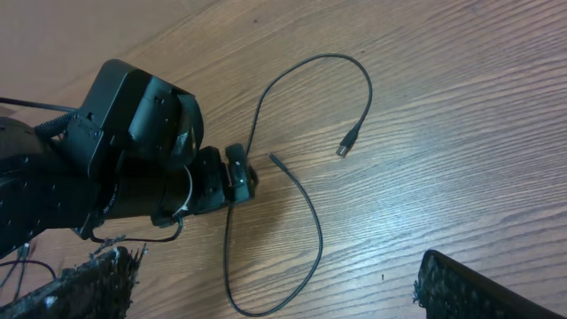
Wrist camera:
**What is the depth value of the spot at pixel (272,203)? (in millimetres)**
About 418 mm.

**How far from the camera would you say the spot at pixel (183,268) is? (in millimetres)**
About 447 mm.

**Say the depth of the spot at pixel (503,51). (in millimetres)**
Roughly 349 mm.

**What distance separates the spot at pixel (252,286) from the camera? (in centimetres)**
Roughly 39.3 cm.

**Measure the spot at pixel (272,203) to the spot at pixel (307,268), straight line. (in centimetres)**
Just about 10.3 cm.

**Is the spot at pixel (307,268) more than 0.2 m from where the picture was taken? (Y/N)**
Y

